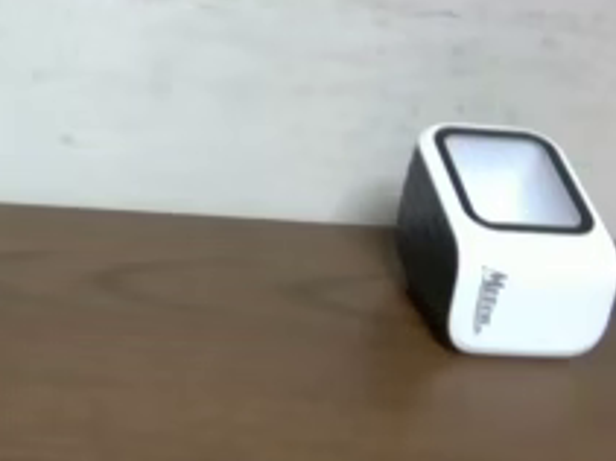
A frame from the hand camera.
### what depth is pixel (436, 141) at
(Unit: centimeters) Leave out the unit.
55.3

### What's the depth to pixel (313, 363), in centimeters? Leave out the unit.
48.4

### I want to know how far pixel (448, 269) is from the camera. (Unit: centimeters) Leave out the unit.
51.1

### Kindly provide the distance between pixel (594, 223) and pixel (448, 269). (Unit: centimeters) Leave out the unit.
8.1

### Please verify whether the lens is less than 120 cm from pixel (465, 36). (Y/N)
Y.

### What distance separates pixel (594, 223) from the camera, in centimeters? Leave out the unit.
53.6

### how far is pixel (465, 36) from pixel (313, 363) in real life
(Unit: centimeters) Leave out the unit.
24.2

